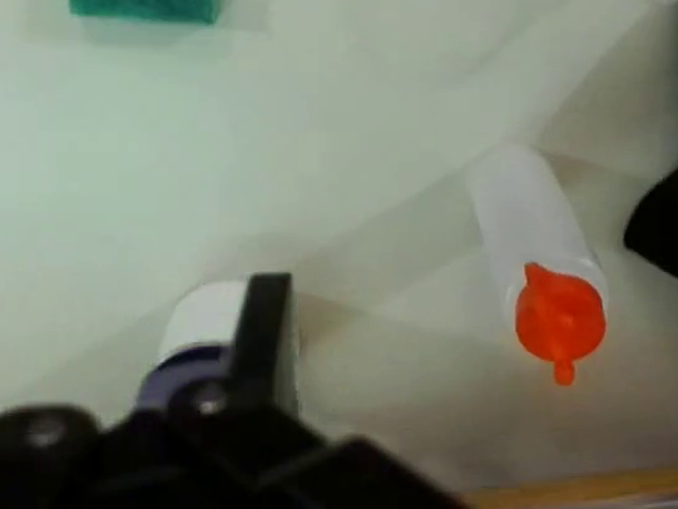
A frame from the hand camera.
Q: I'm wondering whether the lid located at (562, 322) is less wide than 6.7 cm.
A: Yes
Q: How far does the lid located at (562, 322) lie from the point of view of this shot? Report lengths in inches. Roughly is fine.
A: 16 in
